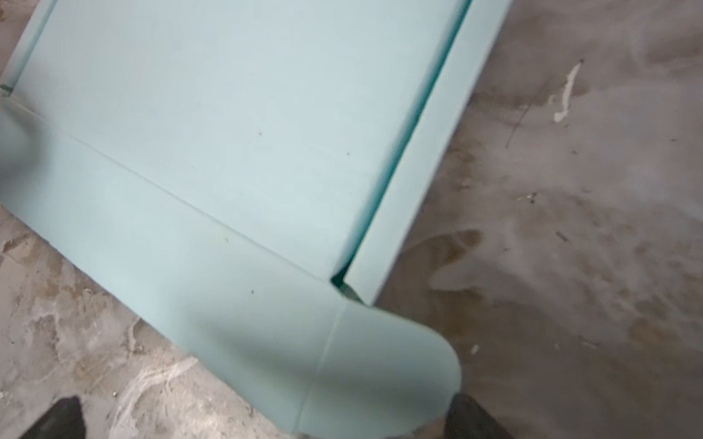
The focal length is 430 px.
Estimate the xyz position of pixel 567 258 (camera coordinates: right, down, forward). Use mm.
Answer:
(58, 9, 137)

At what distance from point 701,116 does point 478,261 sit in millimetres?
68

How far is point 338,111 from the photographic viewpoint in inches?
4.29

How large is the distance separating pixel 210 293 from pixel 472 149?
0.091 metres

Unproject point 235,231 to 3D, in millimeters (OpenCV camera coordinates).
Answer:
(-31, 3, 110)

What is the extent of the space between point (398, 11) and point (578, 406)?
107 millimetres

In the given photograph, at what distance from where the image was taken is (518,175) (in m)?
0.142

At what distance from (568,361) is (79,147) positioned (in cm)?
15.6

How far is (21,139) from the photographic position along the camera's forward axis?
0.447ft

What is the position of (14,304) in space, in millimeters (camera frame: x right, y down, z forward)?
(-151, 37, 172)

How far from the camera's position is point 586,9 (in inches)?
5.72

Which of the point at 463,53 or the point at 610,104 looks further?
the point at 610,104

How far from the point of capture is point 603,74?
0.465 feet

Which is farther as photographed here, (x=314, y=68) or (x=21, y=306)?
(x=21, y=306)

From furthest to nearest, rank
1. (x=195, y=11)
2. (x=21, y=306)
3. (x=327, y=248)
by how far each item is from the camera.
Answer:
(x=21, y=306) > (x=195, y=11) > (x=327, y=248)

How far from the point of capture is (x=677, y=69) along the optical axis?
0.139 meters

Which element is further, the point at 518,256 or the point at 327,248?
the point at 518,256

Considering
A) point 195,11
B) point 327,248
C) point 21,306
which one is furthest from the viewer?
point 21,306

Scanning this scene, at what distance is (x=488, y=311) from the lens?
0.138m

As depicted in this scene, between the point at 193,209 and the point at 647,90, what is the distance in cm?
13.3

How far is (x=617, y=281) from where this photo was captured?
0.134 meters

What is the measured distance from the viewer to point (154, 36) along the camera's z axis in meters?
0.127

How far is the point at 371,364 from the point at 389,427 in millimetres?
15
